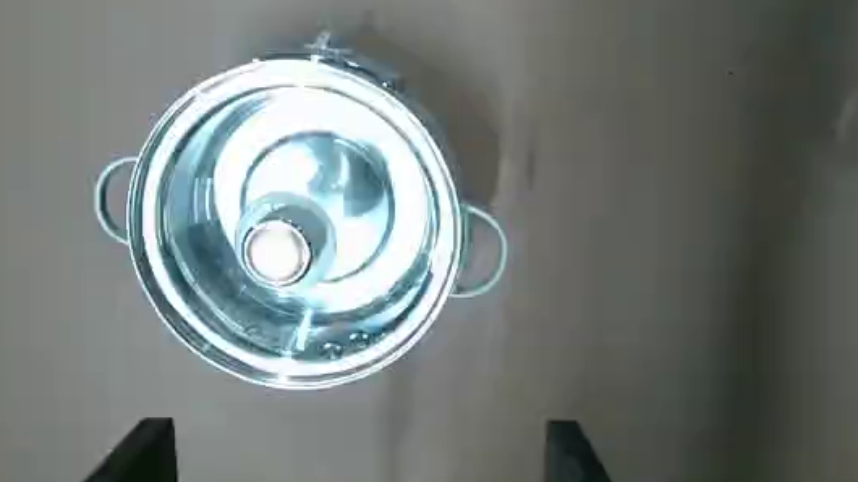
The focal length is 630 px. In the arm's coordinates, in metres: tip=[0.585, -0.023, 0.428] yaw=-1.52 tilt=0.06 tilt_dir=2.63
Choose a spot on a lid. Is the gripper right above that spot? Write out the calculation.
Lid: at (295, 232)
Where the gripper would land: (408, 214)
Error right in the picture ≈ -0.069 m
Error up in the picture ≈ 0.004 m
Picture right, in the arm's axes = (cos(yaw), sin(yaw)) = (cos(-1.52), sin(-1.52)) = (0.051, -0.999)
Picture up, in the arm's axes = (-sin(yaw), cos(yaw)) = (0.999, 0.051)
Move = error right × picture right + error up × picture up = -0.069 × (0.051, -0.999) + 0.004 × (0.999, 0.051) = (0.000, 0.069) m
New position = tip + move = (0.585, -0.023) + (0.000, 0.069) = (0.585, 0.046) m
Distance to move = √(0.000² + 0.069²) = 0.069 m
Lined up (within 0.02 m)? 0.069 ≥ 0.02, so no
